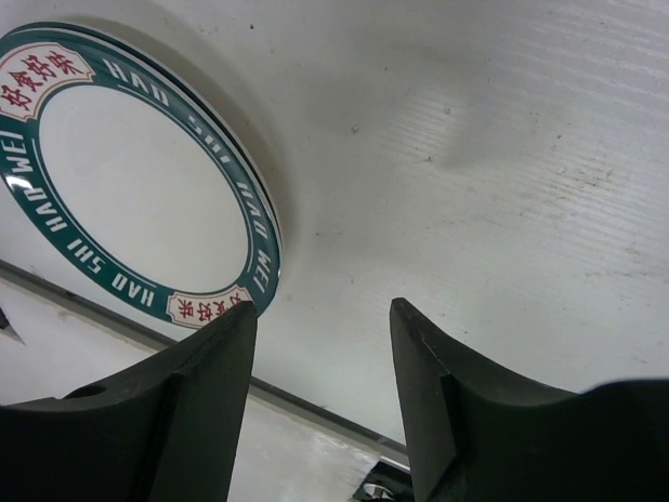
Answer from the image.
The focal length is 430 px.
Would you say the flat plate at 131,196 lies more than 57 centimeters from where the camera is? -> No.
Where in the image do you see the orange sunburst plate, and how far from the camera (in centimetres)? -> I don't see any orange sunburst plate in this image.
